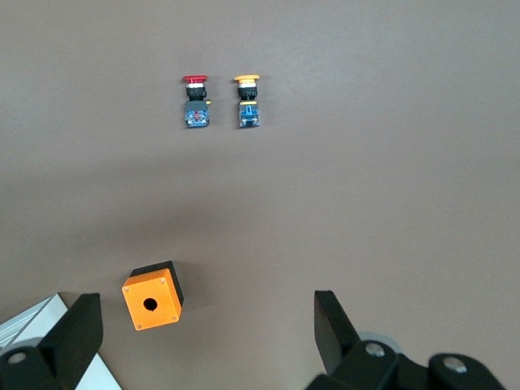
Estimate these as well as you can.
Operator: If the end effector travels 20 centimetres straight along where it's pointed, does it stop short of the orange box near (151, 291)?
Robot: yes
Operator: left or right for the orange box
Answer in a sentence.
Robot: Relative to my fingers, the orange box is on my left.
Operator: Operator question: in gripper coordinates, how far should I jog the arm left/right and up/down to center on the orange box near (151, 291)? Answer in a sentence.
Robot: The sideways and vertical offset from the gripper's axis to the orange box near (151, 291) is 11.1 centimetres to the left and 18.0 centimetres down.
